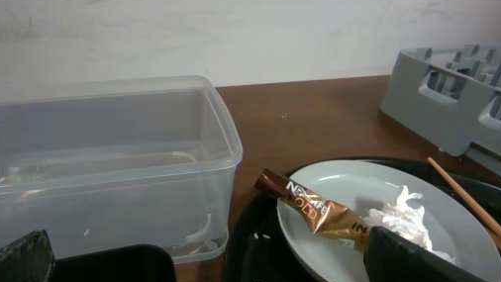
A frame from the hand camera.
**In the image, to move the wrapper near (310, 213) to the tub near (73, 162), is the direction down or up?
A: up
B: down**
A

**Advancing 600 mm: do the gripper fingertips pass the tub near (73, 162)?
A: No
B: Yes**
B

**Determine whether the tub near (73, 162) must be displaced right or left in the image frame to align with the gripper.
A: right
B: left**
A

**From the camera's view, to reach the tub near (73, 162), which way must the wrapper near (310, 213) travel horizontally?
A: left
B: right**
A

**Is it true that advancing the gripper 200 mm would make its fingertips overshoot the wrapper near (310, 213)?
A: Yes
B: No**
A

